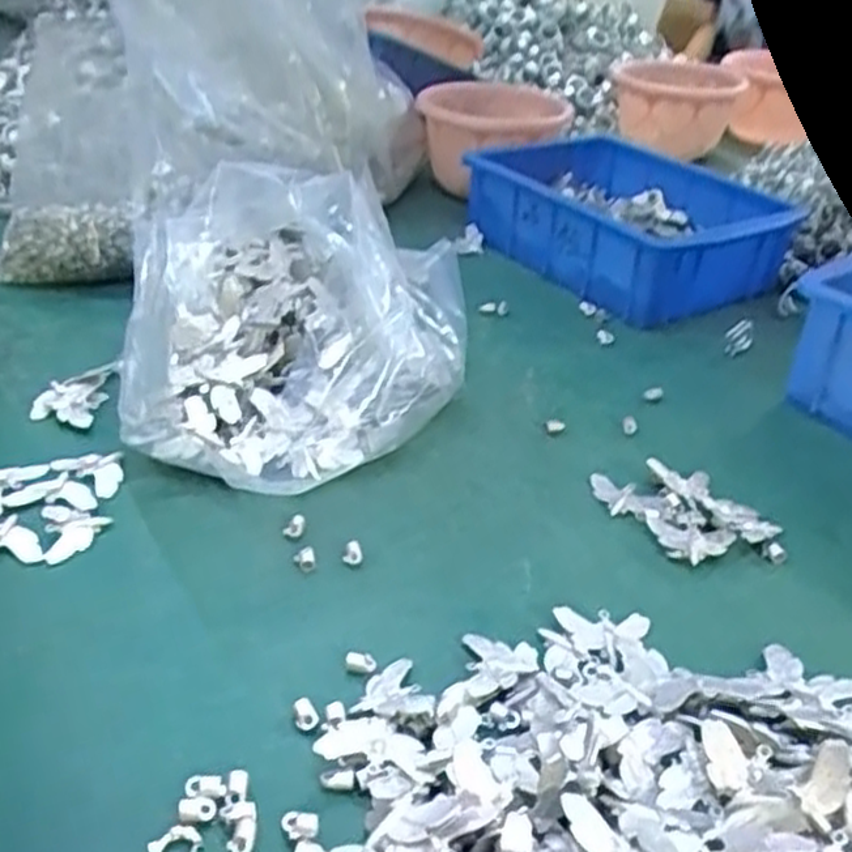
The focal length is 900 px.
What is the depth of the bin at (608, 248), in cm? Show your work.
Endpoints: (466, 163), (773, 285)
True size ≈ 28.2 cm
Size in the image = √((773 - 466)² + (285 - 163)²) = 330 px
Depth = focal length · true size / size in the image = 900 · 28.2 / 330 = 76.9 cm
